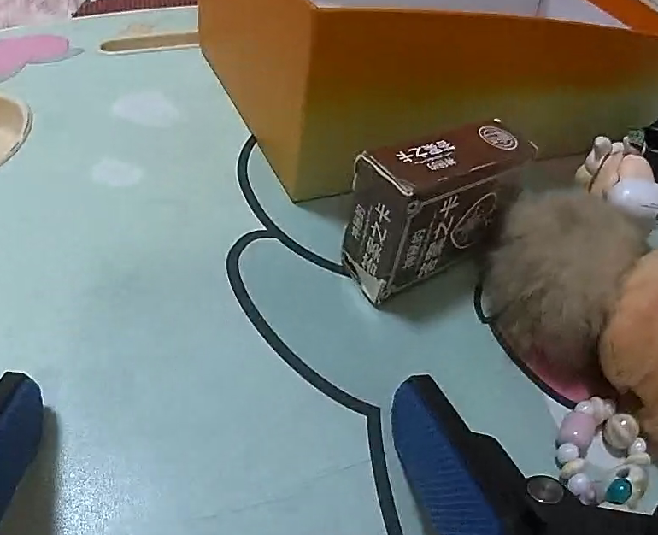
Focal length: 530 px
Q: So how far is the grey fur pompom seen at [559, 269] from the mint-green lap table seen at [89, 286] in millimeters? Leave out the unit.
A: 135
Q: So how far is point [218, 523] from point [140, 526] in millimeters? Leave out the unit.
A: 18
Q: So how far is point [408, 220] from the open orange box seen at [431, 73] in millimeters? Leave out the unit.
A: 61
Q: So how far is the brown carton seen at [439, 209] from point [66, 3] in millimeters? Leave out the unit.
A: 585
